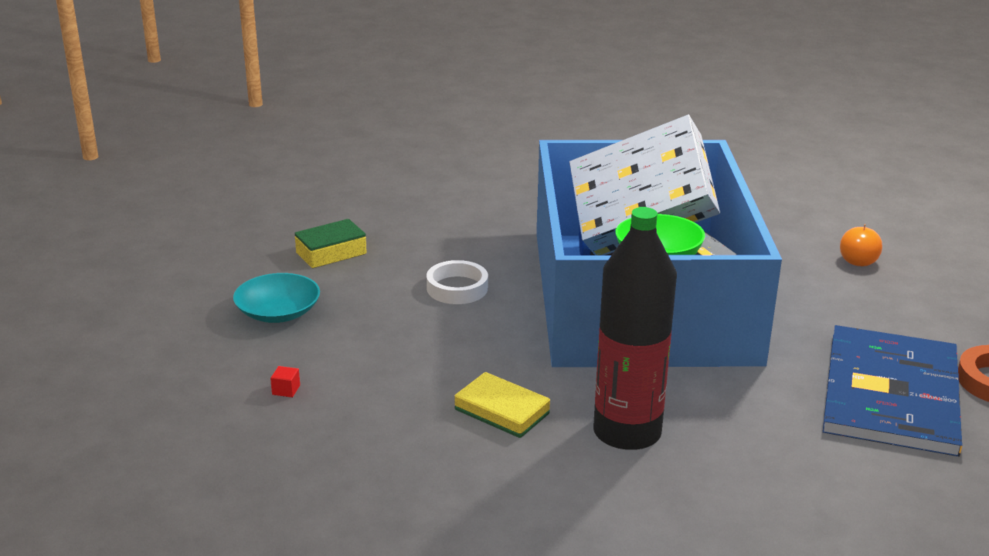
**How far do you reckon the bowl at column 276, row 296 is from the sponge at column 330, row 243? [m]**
0.14

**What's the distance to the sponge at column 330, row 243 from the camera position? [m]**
1.93

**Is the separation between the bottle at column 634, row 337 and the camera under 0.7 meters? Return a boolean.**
false

